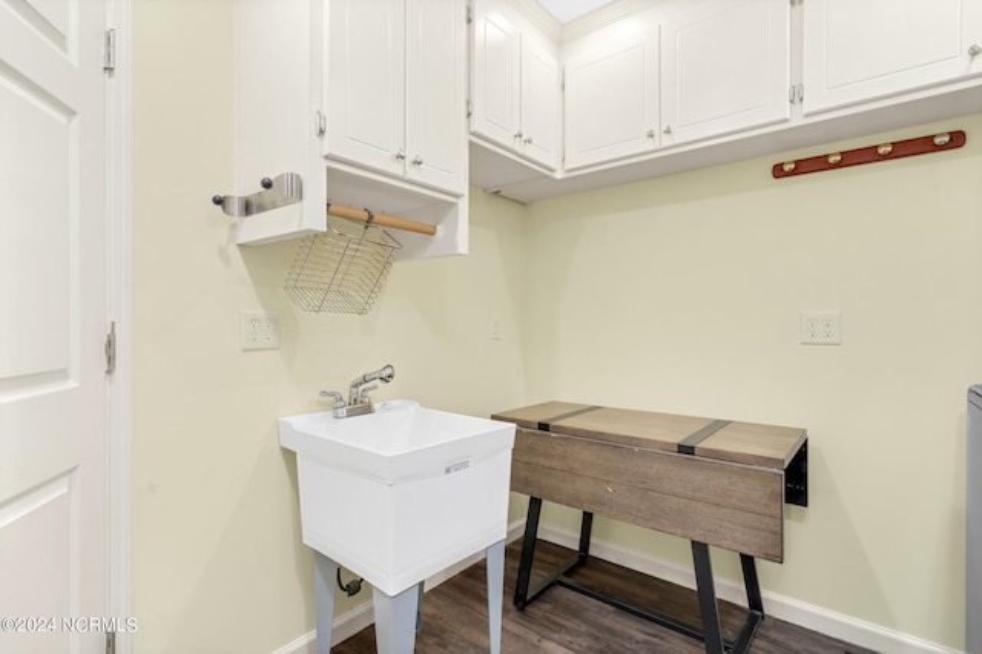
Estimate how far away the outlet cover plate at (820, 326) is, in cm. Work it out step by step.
Edge pixels: (800, 328), (841, 328)
Physical size ~ 16.3 cm
Size in the image = 841 - 800 = 41 px
Focal length ~ 480 px
Distance = focal length * physical size / size in the image = 480 * 16.3 / 41 = 190.8 cm
